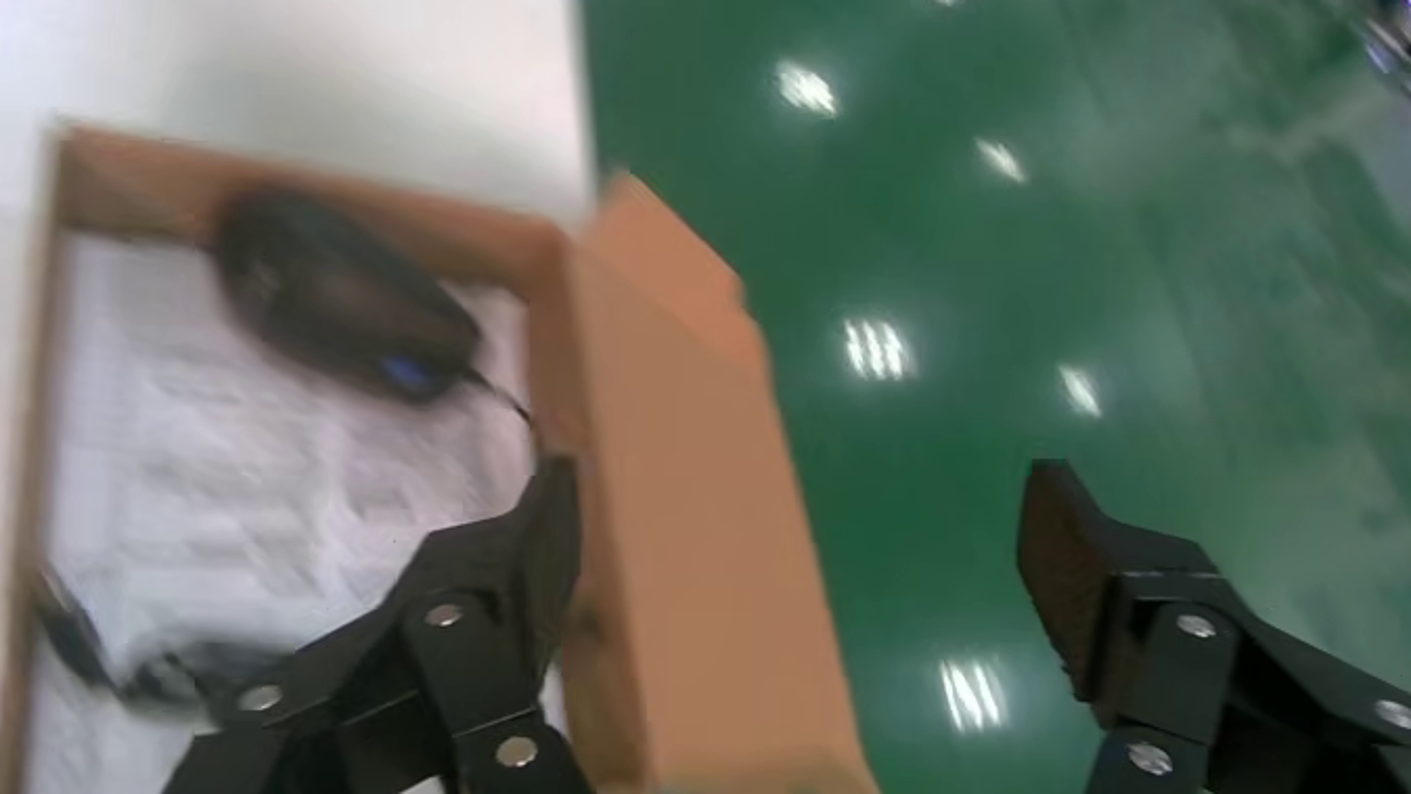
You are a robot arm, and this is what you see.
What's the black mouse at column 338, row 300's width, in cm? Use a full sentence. Side to side, the width of the black mouse at column 338, row 300 is about 5.4 centimetres.
